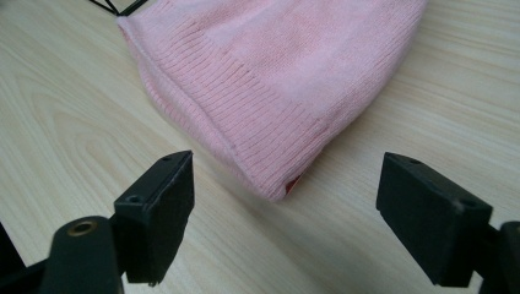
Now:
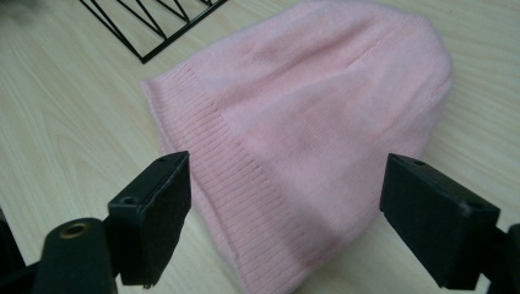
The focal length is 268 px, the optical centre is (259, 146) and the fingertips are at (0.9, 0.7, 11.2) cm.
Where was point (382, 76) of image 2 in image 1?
out of view
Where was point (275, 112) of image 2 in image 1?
[261, 16]
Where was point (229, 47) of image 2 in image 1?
out of view
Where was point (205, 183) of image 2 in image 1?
[193, 93]
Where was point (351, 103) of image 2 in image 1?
out of view
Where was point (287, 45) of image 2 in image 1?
out of view
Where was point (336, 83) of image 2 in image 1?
out of view
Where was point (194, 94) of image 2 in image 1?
[175, 18]
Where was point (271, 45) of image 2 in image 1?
out of view
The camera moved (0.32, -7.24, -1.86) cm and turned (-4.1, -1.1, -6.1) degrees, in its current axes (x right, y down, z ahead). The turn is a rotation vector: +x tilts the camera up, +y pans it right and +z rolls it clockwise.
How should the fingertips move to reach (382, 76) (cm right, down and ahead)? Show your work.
In image 1: out of view, so can't triangulate
Estimated depth ≈ 18.4 cm
Right of the camera = (x - centre x) · depth / focal length = (382 - 259) · 18.4 / 268 = 8.4 cm
Down from the camera = (y - centre y) · depth / focal length = (76 - 146) · 18.4 / 268 = -4.8 cm
From the fingertips = (right, down, depth) - fingertips = (8.4, -4.8, 18.4) - (0.9, 0.7, 11.2) = (7.5, -5.5, 7.2) cm
Between the fingers? no
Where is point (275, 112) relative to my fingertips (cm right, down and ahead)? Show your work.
In image 1: (261, 16)
Lens distortion: small
Without the rotation = (261, 16) rotated by (4.1, 1.1, 6.1) degrees = (282, -7)
Disparity in y = -7 - 112 = -119 px
Pixels from centre = -7 - 146 = -153 px
Depth = (focal length · move down - pixels from centre · move ahead) / disparity = (268 · (-7.24) - (-153) · (-1.86)) / (-119) = (-1940.32 - 284.58) / (-119) = -2224.9 / (-119) = 18.7 cm
Right of the camera = (x - centre x) · depth / focal length = (275 - 259) · 18.7 / 268 = 1.1 cm
Down from the camera = (y - centre y) · depth / focal length = (112 - 146) · 18.7 / 268 = -2.4 cm
From the fingertips = (right, down, depth) - fingertips = (1.1, -2.4, 18.7) - (0.9, 0.7, 11.2) = (0.2, -3.1, 7.5) cm
Between the fingers? no
